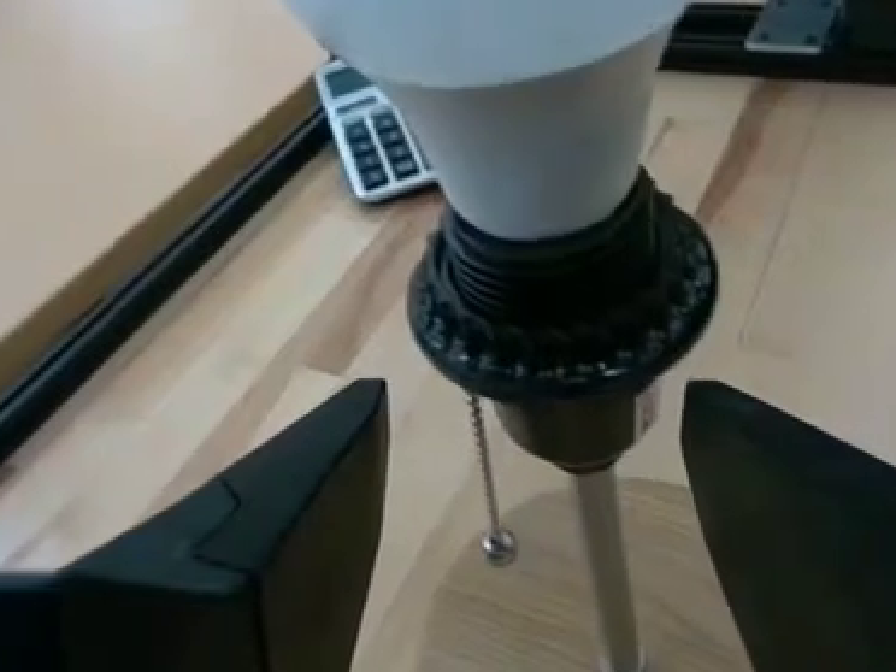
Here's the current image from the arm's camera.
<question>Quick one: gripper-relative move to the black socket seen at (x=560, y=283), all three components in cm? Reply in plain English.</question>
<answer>Approximately 0.3 centimeters right, 1.5 centimeters up and 1.0 centimeters forward.</answer>
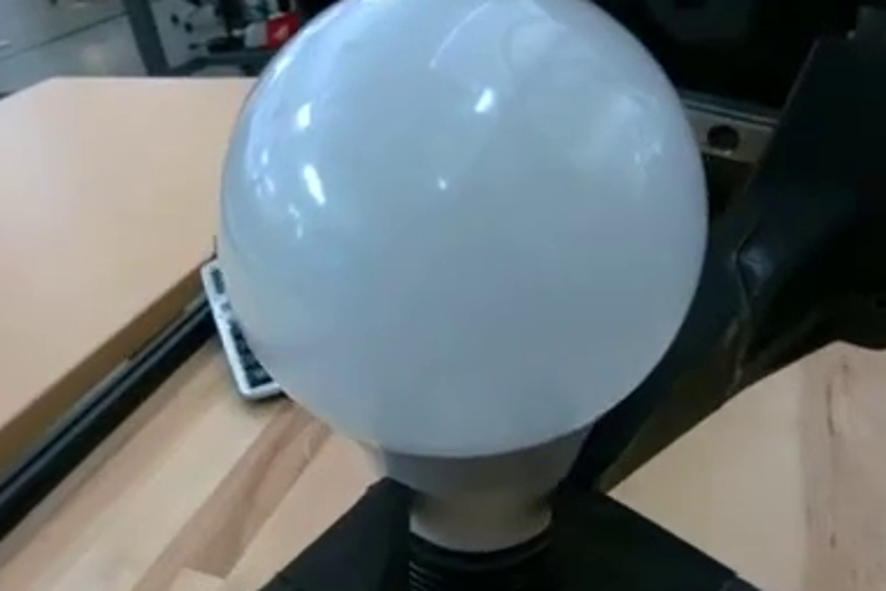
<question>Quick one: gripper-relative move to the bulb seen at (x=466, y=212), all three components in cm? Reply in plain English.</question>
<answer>Approximately 0.5 centimeters left, 4.6 centimeters up and 2.3 centimeters back.</answer>
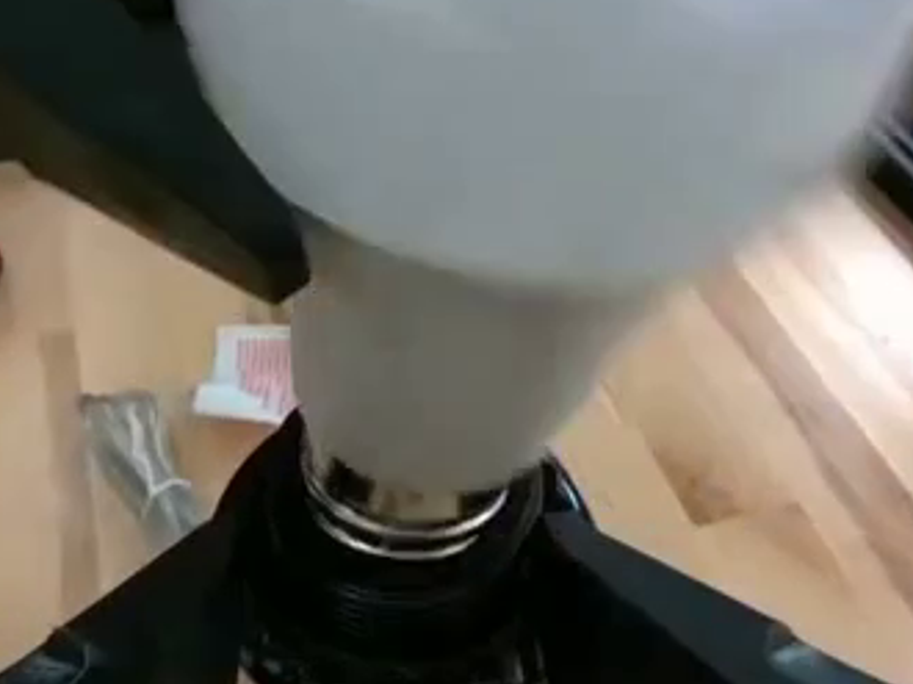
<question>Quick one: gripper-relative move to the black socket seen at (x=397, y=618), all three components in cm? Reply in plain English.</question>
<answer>Approximately 0.3 centimeters left, 0.4 centimeters down and 0.7 centimeters back.</answer>
